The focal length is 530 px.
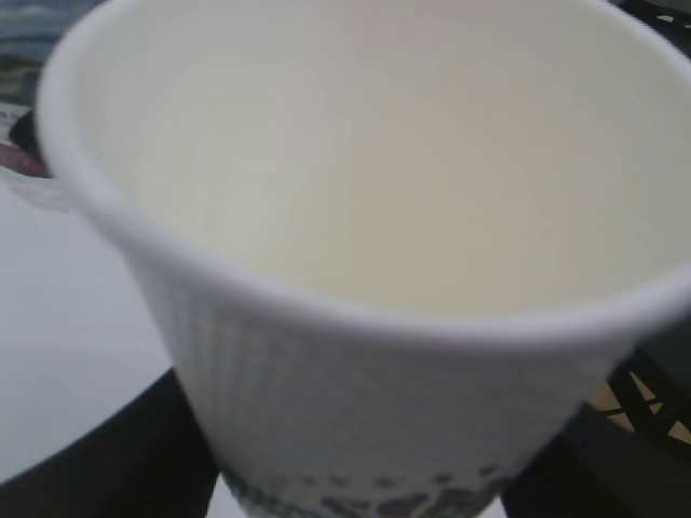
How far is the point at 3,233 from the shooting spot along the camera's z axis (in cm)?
42.7

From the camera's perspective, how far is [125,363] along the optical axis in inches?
13.19

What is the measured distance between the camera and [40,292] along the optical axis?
14.91 inches

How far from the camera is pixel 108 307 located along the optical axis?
0.37 m

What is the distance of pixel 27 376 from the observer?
1.057ft

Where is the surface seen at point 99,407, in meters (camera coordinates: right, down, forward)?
(-0.141, 0.096, 0.308)

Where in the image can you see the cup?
(366,280)

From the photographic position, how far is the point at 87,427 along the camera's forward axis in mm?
297

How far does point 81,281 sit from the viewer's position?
0.39 m

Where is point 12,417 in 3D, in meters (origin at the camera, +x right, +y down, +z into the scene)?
(-0.187, 0.098, 0.300)

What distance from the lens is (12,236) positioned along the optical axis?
424 mm
